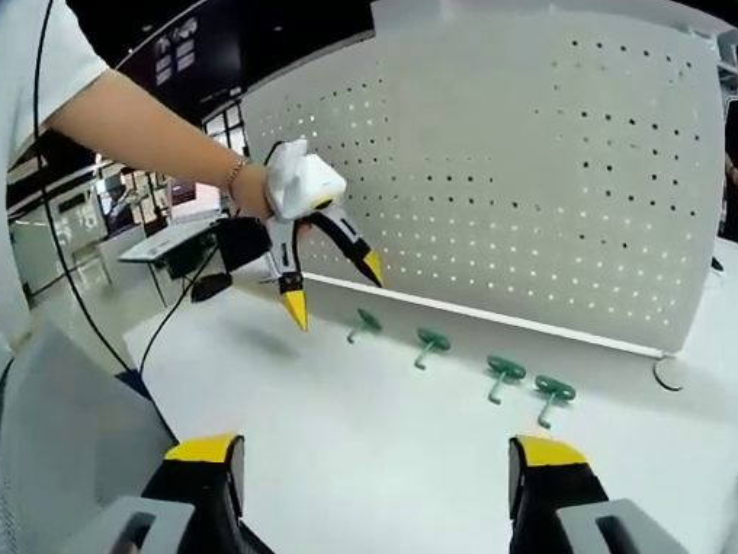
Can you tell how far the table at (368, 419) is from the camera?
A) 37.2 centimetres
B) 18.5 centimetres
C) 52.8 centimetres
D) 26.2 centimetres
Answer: D)
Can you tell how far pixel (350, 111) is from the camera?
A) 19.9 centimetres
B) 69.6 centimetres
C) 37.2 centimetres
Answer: C)
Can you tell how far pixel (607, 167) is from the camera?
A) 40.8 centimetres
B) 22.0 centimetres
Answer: B)
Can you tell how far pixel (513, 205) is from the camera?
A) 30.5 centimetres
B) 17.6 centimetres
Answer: A)
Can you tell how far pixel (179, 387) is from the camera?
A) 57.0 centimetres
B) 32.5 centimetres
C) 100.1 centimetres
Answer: B)
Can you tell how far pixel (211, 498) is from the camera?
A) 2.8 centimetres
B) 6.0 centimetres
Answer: B)
